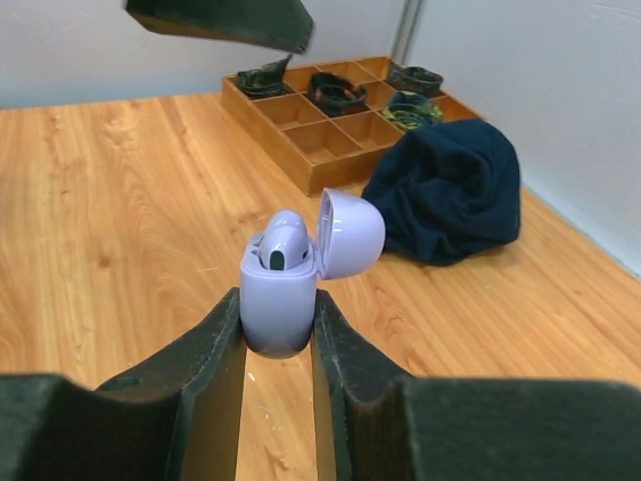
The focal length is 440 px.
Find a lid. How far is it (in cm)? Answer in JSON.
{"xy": [350, 236], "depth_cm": 11.0}
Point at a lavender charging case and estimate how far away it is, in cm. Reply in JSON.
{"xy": [276, 299], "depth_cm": 10.9}
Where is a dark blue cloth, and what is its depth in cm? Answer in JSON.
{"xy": [443, 188], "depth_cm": 49.9}
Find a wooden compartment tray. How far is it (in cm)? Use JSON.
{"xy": [352, 154], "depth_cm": 57.9}
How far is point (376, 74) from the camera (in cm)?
83.6
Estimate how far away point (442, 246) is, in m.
0.50
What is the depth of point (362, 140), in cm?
69.0
